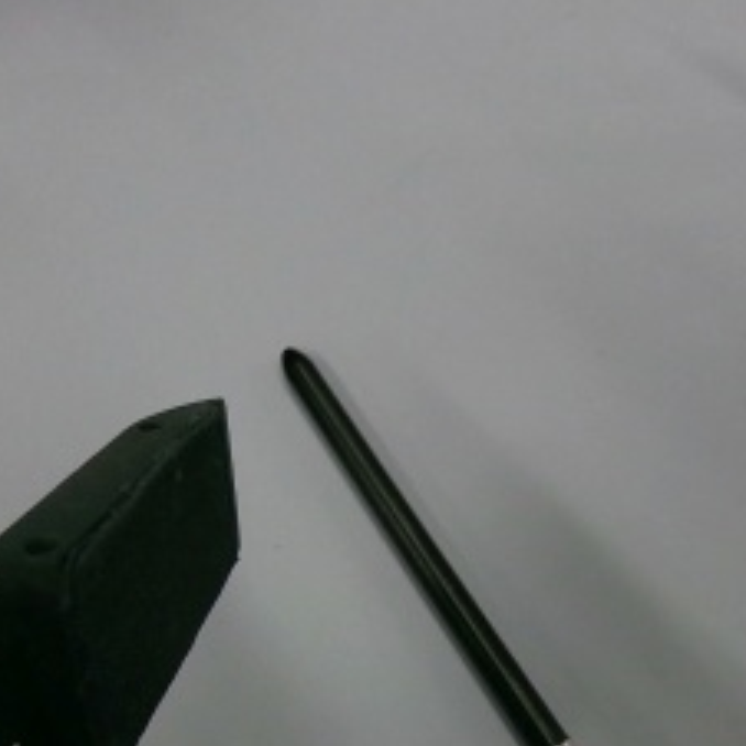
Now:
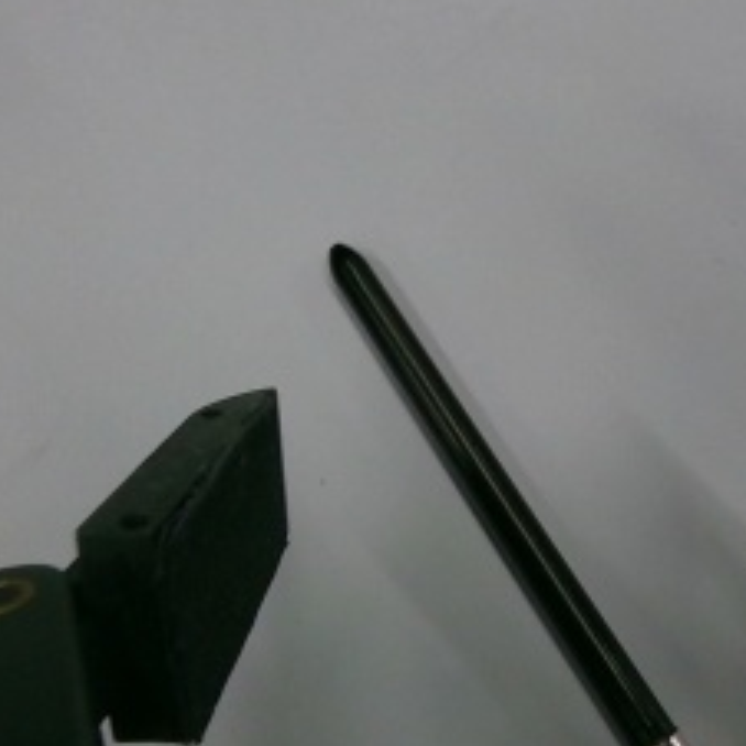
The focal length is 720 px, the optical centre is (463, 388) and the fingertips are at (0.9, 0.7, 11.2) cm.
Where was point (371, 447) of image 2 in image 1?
[321, 521]
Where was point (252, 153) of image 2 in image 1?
[215, 271]
